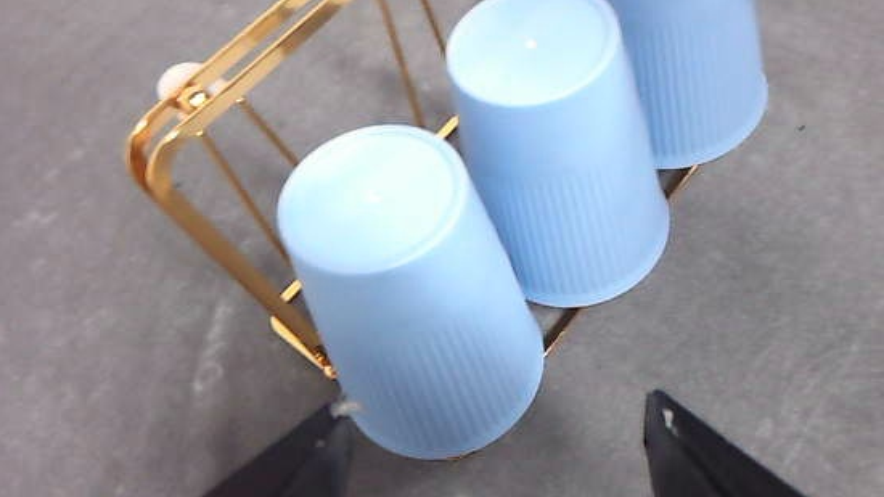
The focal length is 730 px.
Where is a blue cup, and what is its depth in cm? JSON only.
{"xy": [418, 309], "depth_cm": 21.1}
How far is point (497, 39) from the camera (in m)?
0.239
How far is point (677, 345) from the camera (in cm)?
32.9
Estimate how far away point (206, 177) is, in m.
0.427
